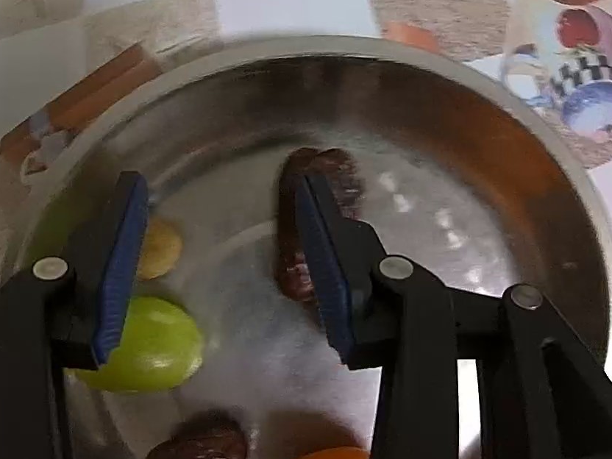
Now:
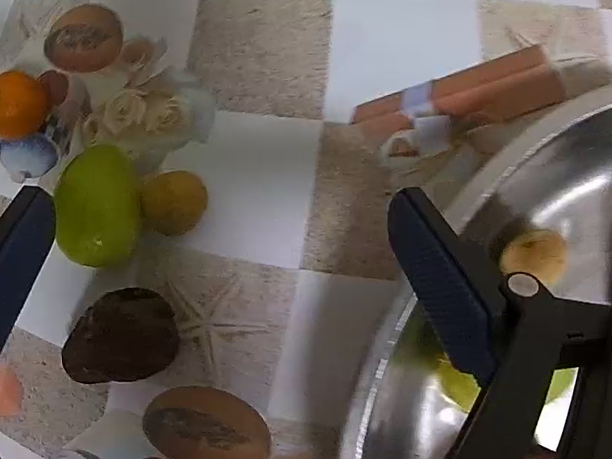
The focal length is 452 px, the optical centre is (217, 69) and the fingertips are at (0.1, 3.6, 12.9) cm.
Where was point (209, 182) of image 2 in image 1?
out of view
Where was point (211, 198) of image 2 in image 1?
out of view
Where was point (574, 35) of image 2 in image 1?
[178, 21]
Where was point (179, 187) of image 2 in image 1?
out of view
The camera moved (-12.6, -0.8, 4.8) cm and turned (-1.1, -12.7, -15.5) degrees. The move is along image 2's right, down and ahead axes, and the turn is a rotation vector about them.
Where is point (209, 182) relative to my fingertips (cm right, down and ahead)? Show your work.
Match in image 1: out of view, so can't triangulate
Depth by eye: about 19.0 cm
Right of the camera: about -0.4 cm
Down from the camera: about 4.9 cm
Offset = (right, down, depth) - fingertips = (-0.4, 4.9, 19.0) - (0.1, 3.6, 12.9) = (-0.5, 1.3, 6.1) cm
Is that point where the fingertips would close? no
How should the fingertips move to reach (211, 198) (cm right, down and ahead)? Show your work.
Match in image 1: out of view, so can't triangulate
Depth by eye: about 18.7 cm
Right of the camera: about -0.3 cm
Down from the camera: about 5.5 cm
Offset = (right, down, depth) - fingertips = (-0.3, 5.5, 18.7) - (0.1, 3.6, 12.9) = (-0.4, 1.9, 5.8) cm
Is that point where the fingertips would close? no
